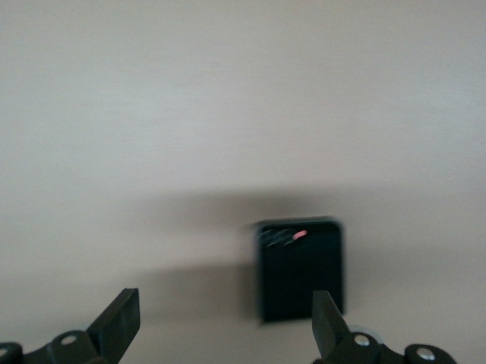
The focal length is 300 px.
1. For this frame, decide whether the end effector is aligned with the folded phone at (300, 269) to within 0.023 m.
no
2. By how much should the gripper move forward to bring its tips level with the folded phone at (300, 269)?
~1.9 in
